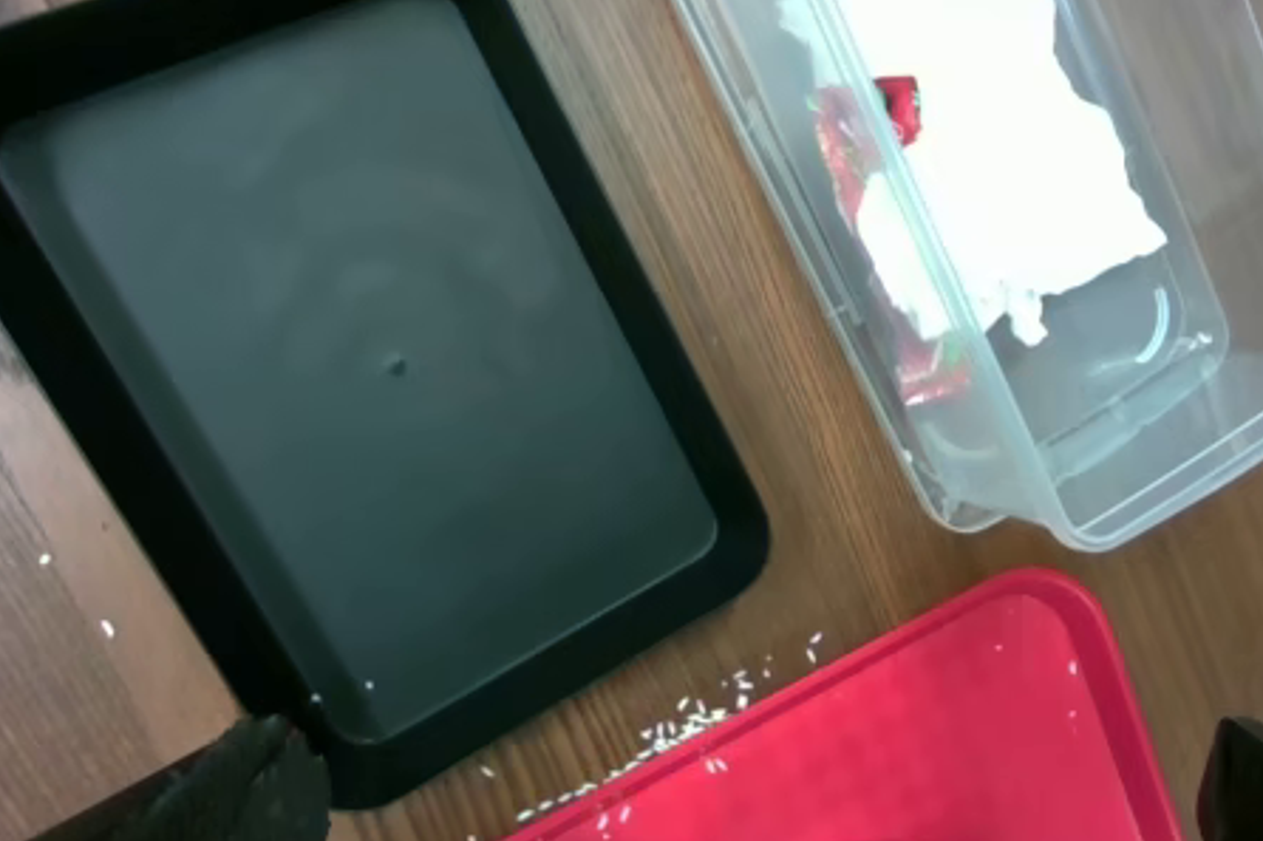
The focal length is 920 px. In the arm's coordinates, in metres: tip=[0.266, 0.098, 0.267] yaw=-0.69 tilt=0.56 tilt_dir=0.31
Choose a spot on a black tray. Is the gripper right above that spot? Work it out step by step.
Black tray: pixel (247, 171)
Where the gripper would land: (529, 528)
Gap right in the image ≈ -0.101 m
Gap up in the image ≈ 0.129 m
Image right, in the arm's axes = (cos(yaw), sin(yaw)) = (cos(-0.69), sin(-0.69)) = (0.771, -0.637)
Image up, in the arm's axes = (-sin(yaw), cos(yaw)) = (0.637, 0.771)
Move = gap right · image right + gap up · image up = -0.101 · (0.771, -0.637) + 0.129 · (0.637, 0.771) = (0.004, 0.164) m
Target = tip + move = (0.266, 0.098) + (0.004, 0.164) = (0.270, 0.262) m
Length of the move = √(0.004² + 0.164²) = 0.164 m
Lined up (within 0.02 m)? 0.164 ≥ 0.02, so no
